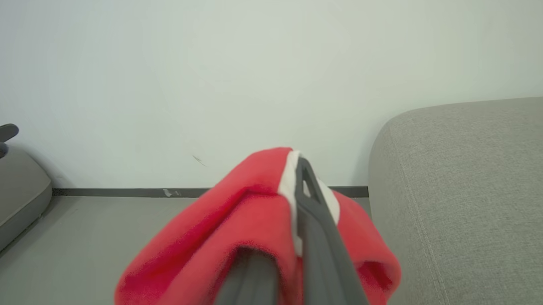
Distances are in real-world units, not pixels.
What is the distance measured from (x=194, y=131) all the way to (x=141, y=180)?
1.233 feet

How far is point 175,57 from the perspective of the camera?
0.631 meters

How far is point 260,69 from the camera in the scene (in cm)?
59.3

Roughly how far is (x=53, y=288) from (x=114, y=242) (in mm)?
196

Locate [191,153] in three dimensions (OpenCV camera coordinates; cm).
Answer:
(-26.0, 0.4, 82.1)

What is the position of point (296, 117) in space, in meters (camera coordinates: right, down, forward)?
(0.065, -0.092, 0.647)

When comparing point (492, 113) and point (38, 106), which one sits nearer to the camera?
point (492, 113)

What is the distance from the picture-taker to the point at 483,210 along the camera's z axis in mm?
254

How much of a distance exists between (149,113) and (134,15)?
10.61 inches

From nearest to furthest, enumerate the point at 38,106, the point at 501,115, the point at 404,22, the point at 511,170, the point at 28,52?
the point at 511,170 → the point at 501,115 → the point at 404,22 → the point at 28,52 → the point at 38,106

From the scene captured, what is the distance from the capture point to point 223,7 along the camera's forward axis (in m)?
0.532

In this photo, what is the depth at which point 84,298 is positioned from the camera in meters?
0.675

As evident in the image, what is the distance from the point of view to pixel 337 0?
47.1cm

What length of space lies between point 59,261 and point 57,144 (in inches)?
17.23

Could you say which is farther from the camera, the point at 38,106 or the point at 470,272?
the point at 38,106

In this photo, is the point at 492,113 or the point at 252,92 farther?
the point at 252,92

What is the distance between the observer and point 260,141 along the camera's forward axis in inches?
28.49

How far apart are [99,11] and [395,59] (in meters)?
0.697

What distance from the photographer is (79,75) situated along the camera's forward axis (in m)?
0.739

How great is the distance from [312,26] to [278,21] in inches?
2.87

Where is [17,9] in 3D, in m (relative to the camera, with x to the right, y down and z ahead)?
(-0.688, -0.388, 0.654)

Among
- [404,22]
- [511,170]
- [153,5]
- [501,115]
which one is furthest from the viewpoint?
[153,5]

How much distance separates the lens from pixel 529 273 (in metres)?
0.194
